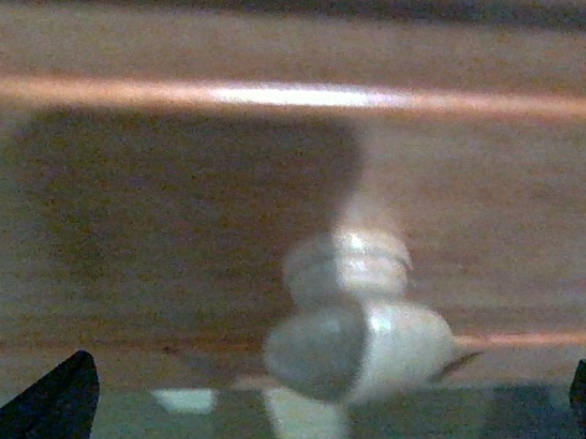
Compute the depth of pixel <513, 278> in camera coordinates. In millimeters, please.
95 mm.
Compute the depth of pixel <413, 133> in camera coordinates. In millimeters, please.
62 mm.
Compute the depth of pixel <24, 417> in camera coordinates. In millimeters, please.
78 mm.
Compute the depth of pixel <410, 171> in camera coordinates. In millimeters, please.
67 mm.
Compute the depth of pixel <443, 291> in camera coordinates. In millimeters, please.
96 mm.
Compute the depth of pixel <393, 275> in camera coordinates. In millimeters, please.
77 mm.
